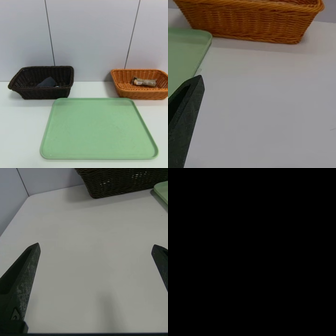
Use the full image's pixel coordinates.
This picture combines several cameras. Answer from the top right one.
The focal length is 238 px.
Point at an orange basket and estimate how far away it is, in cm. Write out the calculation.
Location: (246, 10)
Edge pixels: (174, 2), (315, 16)
Size in the image = √((315 - 174)² + (16 - 2)²) = 142 px
Real size ≈ 25.9 cm
Depth = focal length × real size / size in the image = 238 × 25.9 / 142 = 43.4 cm
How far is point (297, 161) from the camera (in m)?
0.25
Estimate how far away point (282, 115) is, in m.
0.31
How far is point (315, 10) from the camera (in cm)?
42.2
